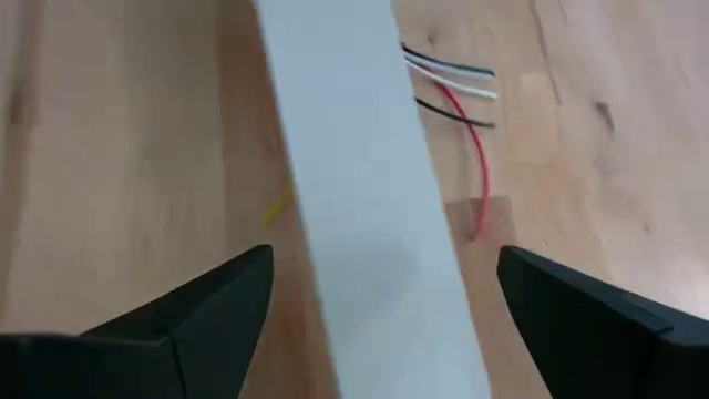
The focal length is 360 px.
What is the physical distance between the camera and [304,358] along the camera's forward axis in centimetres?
14.1

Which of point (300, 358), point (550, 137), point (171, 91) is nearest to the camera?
point (300, 358)

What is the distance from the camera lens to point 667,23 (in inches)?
8.51

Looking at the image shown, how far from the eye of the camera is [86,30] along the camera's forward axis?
0.16 m

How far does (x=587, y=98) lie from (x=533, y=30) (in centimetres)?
4.8

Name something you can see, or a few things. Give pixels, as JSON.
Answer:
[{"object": "cover strip", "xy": [366, 222]}]

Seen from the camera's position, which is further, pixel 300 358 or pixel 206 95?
pixel 206 95

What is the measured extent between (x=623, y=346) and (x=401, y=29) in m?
0.17

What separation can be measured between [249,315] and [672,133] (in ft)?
0.77

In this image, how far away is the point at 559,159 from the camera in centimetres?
18.0

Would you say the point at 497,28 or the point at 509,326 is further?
the point at 497,28

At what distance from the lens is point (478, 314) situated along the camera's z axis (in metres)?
0.15

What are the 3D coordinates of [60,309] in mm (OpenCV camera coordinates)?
(-112, 41, 135)

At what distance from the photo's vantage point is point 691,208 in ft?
0.60

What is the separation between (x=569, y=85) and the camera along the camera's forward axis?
0.19m

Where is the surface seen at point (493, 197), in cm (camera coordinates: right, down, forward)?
(6.6, -0.2, 16.9)

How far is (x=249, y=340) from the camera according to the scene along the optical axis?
0.290 ft
